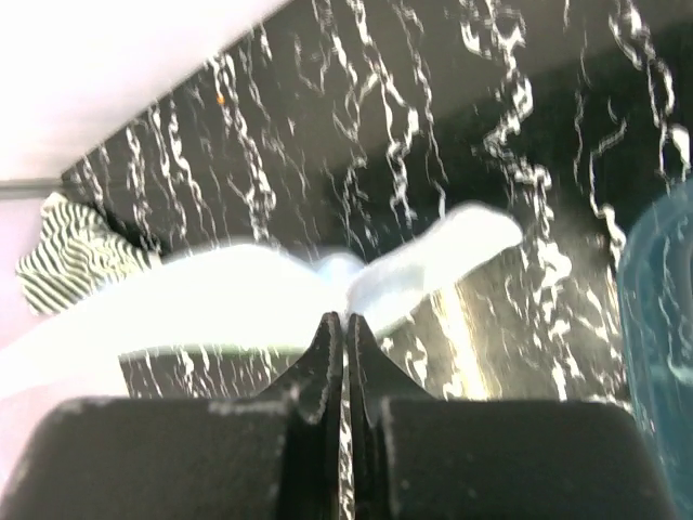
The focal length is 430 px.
Depth of the surface at (51, 311) from the viewer (mm)? Roughly is fine.
roughly 808 millimeters
please estimate depth for the surface at (644, 114)
[mm] Roughly is fine.
roughly 329 millimeters
What is the distance between the camera and the striped towel at (70, 255) (mm)? Roughly is fine.
roughly 756 millimeters
How much is the distance from the striped towel at (70, 255) to the surface at (450, 122) (mm)? Roughly is fine.
roughly 704 millimeters
How far does the camera sit from the surface at (207, 51) (mm)? Roughly is fine.
roughly 546 millimeters
